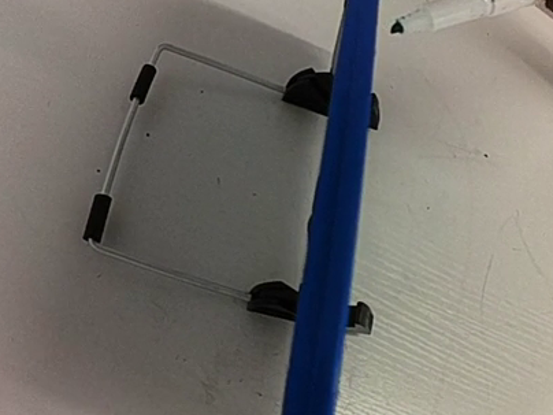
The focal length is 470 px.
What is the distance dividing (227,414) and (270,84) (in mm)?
230

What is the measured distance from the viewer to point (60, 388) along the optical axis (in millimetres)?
221

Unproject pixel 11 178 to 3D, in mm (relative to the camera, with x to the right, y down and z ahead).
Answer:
(-167, -18, 261)

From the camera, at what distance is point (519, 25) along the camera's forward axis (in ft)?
1.636

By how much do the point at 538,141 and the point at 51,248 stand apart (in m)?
0.431

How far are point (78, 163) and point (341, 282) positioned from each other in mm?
263

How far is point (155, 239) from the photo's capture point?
27.1cm

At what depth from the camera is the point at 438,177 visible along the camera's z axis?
0.350m

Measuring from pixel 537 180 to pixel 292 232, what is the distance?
250 mm

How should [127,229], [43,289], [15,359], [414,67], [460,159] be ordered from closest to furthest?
[15,359] → [43,289] → [127,229] → [460,159] → [414,67]

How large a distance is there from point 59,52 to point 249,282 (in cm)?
21.7

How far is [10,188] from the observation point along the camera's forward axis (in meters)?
0.258

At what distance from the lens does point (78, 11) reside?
12.87 inches

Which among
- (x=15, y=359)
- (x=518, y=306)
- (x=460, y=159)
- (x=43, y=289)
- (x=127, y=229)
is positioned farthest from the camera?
(x=460, y=159)

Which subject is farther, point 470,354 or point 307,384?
point 470,354

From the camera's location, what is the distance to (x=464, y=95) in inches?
15.80

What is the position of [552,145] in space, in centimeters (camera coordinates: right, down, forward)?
(27.9, -6.4, 41.4)

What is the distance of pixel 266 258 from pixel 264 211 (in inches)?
1.23

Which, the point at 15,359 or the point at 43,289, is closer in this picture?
the point at 15,359

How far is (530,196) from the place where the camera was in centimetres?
37.2

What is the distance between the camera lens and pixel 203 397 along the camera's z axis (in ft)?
0.785

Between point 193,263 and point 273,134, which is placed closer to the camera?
point 193,263

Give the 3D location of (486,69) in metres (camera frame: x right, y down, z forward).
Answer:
(0.214, -0.144, 0.431)
